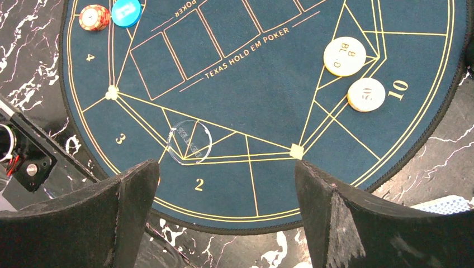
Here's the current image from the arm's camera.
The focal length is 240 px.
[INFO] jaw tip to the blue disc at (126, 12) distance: 35 centimeters
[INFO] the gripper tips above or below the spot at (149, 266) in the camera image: above
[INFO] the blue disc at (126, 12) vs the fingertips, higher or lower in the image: higher
